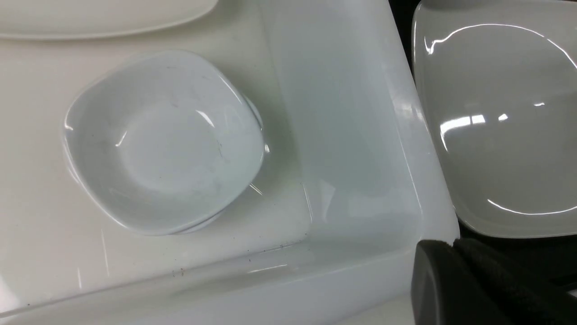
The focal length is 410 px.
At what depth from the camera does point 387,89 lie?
0.713ft

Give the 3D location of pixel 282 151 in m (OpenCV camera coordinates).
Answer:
(-0.007, -0.013, 0.342)

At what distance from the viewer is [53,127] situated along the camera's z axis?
304mm

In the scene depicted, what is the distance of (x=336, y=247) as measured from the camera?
0.896ft

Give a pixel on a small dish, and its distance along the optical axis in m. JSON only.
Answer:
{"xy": [167, 144], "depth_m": 0.301}

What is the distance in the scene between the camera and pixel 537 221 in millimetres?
378

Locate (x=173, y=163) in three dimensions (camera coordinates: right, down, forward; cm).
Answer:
(-8.6, -0.3, 29.9)

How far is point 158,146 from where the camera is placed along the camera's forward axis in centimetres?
29.9

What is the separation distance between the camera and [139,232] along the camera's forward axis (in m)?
0.262

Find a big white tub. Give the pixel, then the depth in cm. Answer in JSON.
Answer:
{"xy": [351, 136], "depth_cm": 25.7}

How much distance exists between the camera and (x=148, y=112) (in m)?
0.301

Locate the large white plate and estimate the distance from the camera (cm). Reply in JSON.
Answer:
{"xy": [495, 136], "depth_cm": 39.9}

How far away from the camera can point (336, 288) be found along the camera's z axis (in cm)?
18.9

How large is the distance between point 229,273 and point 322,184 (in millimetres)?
96

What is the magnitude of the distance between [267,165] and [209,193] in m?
0.062

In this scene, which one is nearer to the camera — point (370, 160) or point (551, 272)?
point (370, 160)

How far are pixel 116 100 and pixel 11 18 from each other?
11.6cm

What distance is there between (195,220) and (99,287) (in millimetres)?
86

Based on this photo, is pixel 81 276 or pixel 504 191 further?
pixel 504 191

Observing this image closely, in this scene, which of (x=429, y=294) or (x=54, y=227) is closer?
(x=429, y=294)
